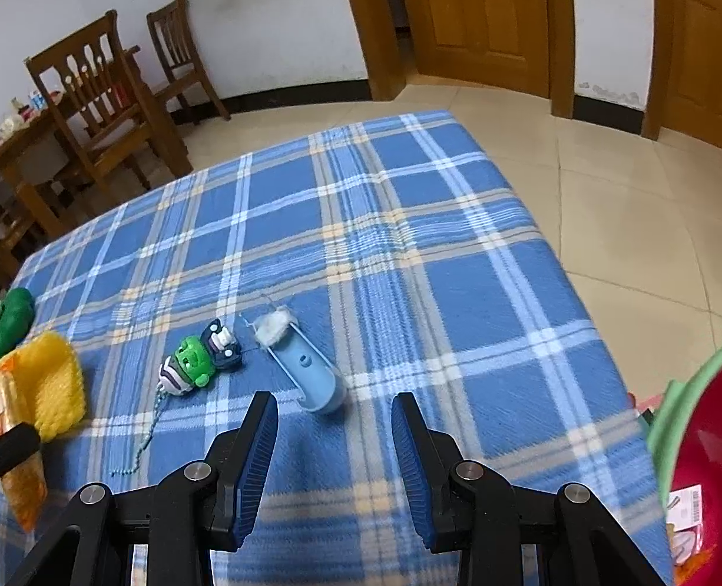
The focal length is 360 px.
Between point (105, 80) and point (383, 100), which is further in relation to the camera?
point (383, 100)

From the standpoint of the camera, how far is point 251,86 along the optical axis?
72.15 inches

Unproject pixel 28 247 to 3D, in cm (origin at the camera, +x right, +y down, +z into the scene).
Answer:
(-198.3, -30.3, 149.4)

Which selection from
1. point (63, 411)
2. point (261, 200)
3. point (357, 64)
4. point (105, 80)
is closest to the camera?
point (63, 411)

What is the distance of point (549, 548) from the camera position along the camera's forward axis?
58 millimetres

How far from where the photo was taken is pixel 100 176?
1.057 m

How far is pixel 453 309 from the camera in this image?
16.5cm

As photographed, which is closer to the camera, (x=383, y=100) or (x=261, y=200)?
(x=261, y=200)

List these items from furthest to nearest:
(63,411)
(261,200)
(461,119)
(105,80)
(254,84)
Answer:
1. (254,84)
2. (461,119)
3. (105,80)
4. (261,200)
5. (63,411)

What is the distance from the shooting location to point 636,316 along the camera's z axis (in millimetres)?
703

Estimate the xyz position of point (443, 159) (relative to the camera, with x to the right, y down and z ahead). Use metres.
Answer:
(0.060, -0.097, 0.247)

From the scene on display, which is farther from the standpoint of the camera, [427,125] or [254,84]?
[254,84]

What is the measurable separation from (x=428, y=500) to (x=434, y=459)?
0.044ft

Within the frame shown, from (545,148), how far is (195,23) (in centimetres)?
195.8

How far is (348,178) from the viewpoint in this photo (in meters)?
0.251

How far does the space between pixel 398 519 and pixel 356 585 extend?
0.030 m

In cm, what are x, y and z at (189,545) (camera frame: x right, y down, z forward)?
(-3.1, 4.6, 4.9)

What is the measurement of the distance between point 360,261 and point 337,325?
42mm

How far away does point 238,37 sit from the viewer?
1.565m

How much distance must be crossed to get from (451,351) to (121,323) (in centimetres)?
20.9

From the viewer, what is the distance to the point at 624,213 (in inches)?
35.82

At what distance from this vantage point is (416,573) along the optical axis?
0.097 metres

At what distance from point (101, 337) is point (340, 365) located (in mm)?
176
